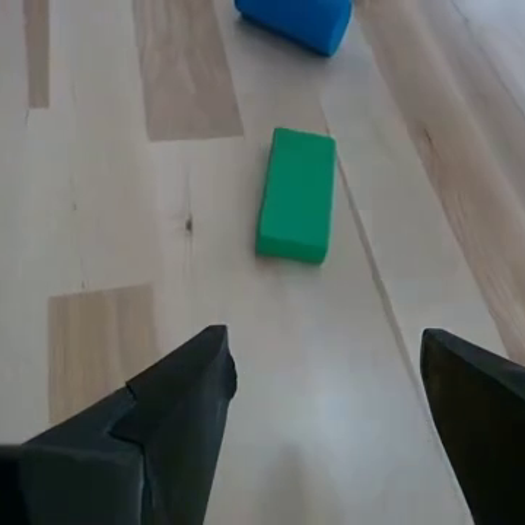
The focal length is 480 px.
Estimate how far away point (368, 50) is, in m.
0.280
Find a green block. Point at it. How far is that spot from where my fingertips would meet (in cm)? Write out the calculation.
Where the fingertips would meet: pixel (330, 347), depth: about 10.9 cm
Green block: pixel (293, 234), depth: about 19.4 cm
Forward = object depth - fingertip depth = 19.4 - 10.9 = 8.5 cm
Right of the fingertips: about -0.7 cm
Down from the fingertips: about -3.1 cm
Straight-line distance = sqrt(forward^2 + right^2 + down^2) = sqrt(8.5^2 + (-0.7)^2 + (-3.1)^2) = 9.1 cm
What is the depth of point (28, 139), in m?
0.212
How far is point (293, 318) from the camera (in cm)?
19.0
